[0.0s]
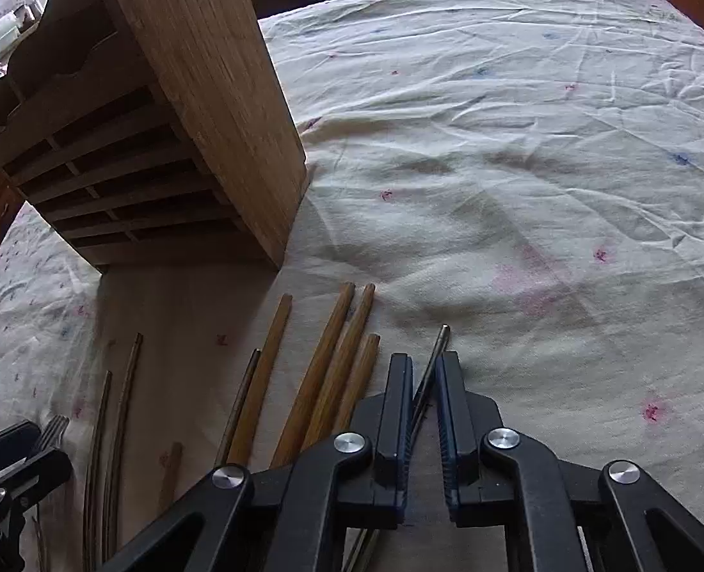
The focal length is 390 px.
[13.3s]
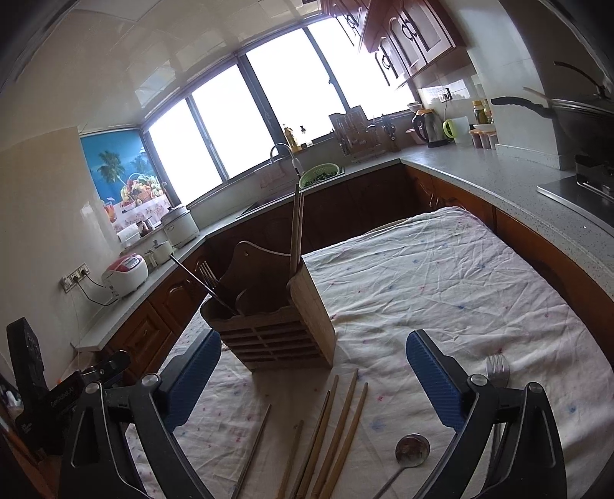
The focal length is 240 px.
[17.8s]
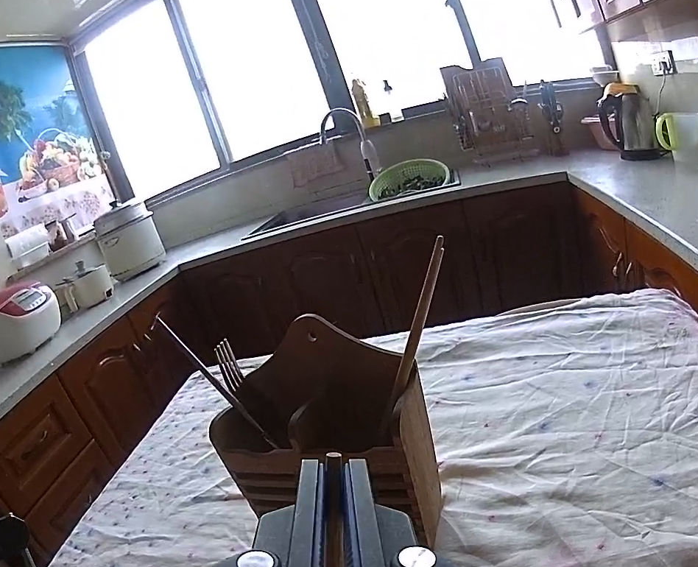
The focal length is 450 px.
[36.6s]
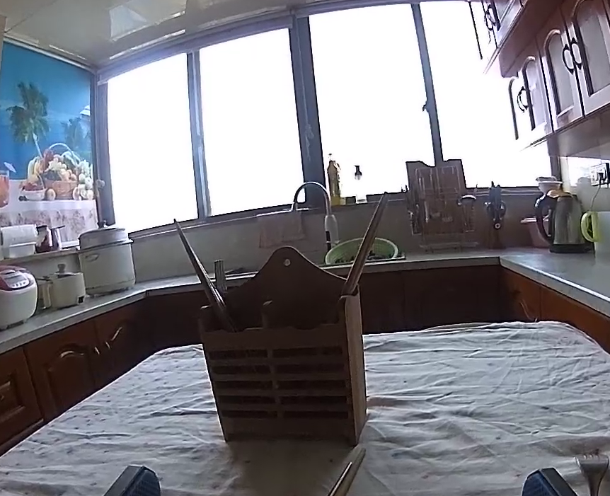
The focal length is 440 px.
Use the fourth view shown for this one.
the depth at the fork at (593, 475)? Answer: Roughly 0.235 m from the viewpoint.
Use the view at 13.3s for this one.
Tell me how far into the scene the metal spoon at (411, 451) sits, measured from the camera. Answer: Around 0.150 m.
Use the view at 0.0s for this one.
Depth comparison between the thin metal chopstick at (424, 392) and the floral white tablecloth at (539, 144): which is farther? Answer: The floral white tablecloth is further.
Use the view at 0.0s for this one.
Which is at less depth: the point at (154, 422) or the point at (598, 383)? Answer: Should be the point at (598, 383).
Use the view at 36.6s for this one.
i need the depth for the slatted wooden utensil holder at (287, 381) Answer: It's about 0.389 m away.
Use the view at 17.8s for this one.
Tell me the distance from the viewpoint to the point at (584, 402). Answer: Looks like 0.407 m.
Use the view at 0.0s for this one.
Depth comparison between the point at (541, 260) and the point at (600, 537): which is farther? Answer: The point at (541, 260) is the farther one.
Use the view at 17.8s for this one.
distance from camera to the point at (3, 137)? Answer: The camera is 1.600 m from the point at (3, 137).
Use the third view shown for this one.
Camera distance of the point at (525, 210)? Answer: The camera is 1.339 m from the point at (525, 210).
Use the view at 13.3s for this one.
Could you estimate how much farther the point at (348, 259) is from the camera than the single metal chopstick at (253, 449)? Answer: The point at (348, 259) sits 0.323 m further back.
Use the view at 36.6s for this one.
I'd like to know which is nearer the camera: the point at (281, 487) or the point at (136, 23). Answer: That would be the point at (281, 487).
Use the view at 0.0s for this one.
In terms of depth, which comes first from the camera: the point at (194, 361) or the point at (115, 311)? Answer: The nearer one is the point at (194, 361).
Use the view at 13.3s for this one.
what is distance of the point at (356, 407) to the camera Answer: Roughly 0.232 m.
